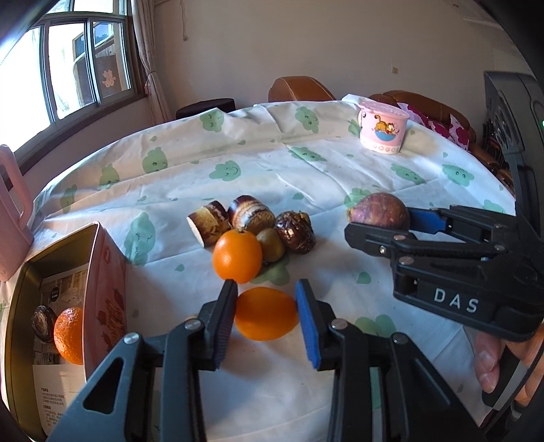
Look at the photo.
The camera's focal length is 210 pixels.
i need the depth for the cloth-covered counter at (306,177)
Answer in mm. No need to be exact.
241
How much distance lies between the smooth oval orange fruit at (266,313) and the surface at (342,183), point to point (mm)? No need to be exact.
183
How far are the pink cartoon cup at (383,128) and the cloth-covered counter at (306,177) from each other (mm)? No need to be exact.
198
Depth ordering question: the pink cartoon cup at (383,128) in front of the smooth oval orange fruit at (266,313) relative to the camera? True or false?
False.
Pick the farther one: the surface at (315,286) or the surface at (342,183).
surface at (342,183)
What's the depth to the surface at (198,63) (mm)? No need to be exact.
1625
